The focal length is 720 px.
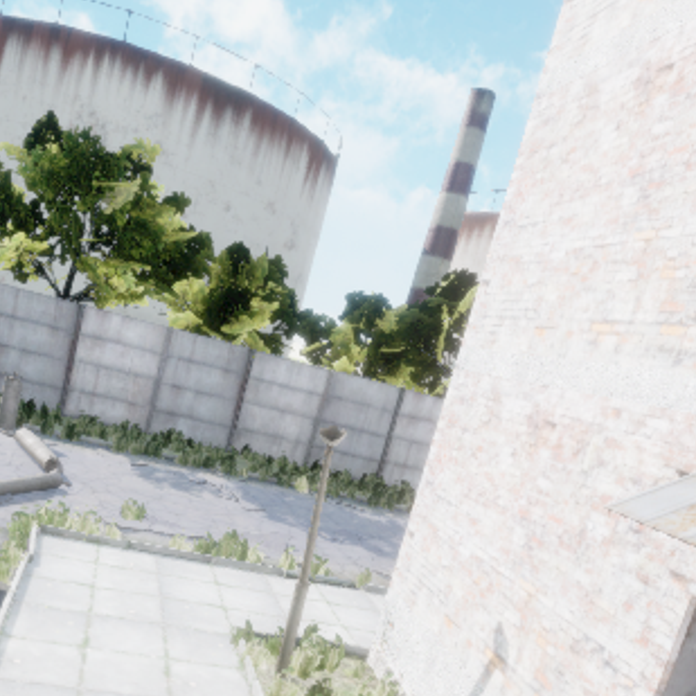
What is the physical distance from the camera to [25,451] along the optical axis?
17079 millimetres

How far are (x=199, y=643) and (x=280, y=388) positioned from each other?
16.6 meters

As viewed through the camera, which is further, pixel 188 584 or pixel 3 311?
pixel 3 311

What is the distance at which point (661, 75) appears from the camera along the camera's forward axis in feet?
25.5

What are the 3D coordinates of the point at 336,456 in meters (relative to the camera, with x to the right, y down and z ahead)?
(-0.48, 4.13, 26.40)

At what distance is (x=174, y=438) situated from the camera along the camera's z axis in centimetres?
2399

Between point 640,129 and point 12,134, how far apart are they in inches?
3445

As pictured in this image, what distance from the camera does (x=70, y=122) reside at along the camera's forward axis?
269 feet

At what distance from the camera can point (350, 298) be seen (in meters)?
31.2

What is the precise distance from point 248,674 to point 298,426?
17543mm

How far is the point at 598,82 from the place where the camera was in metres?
8.82

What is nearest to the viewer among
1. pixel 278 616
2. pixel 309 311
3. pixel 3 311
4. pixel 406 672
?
pixel 406 672

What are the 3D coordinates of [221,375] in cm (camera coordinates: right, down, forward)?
(-445, 108, 2503)

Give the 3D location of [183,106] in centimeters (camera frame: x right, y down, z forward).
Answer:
(-1861, -2575, 8469)

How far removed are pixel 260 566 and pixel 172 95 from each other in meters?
80.0

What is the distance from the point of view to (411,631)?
29.5 ft

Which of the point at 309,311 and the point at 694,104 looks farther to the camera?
the point at 309,311

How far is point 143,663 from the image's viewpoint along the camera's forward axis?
315 inches

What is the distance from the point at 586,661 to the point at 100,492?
11921 millimetres

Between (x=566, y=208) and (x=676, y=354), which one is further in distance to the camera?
(x=566, y=208)

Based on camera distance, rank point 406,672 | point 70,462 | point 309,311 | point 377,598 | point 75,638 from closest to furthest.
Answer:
point 75,638
point 406,672
point 377,598
point 70,462
point 309,311

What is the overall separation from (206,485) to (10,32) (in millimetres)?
81721

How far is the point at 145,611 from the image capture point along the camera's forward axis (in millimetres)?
9537
